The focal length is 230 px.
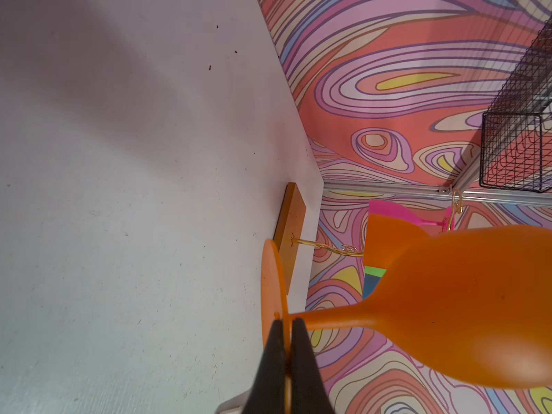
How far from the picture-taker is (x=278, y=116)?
44.8 cm

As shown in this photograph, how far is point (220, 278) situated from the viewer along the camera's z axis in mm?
323

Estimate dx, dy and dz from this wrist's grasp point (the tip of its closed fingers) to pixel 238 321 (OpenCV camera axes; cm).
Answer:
(-6.1, 12.3, 28.2)

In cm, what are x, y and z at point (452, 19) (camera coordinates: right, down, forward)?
(27.8, -27.6, 35.2)

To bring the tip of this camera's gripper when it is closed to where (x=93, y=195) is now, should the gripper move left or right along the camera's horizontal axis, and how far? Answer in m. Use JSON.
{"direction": "left", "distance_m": 0.132}

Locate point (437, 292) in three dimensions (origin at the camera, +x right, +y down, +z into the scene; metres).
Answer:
(0.076, 0.037, 0.107)

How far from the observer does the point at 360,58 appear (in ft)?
1.45

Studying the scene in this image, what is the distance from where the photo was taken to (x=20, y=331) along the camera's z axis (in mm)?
141

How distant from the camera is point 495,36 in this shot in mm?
360

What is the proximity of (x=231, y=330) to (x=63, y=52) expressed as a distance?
0.35 m

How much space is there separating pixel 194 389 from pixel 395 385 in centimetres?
67.2

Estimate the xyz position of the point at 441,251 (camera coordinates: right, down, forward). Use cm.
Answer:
(8.5, 2.1, 11.6)

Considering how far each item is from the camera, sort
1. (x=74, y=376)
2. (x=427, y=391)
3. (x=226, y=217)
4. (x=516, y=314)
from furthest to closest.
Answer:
(x=427, y=391)
(x=226, y=217)
(x=74, y=376)
(x=516, y=314)

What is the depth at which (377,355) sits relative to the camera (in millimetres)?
727

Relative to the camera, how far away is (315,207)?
2.655ft

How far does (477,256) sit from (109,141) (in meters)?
0.24

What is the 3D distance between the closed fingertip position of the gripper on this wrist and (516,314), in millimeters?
104

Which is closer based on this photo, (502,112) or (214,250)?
(214,250)

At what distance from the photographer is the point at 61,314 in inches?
6.25

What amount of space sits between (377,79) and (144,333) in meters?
0.56

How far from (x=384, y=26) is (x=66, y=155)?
0.47 metres

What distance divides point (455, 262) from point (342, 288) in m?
0.77

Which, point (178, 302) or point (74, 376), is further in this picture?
point (178, 302)

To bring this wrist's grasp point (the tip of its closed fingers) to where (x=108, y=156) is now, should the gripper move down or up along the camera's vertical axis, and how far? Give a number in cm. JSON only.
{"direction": "up", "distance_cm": 8.5}

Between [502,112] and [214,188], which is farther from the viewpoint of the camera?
[502,112]

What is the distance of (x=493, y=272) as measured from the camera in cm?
10.4

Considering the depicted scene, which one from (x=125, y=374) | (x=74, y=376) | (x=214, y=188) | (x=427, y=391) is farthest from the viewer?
(x=427, y=391)
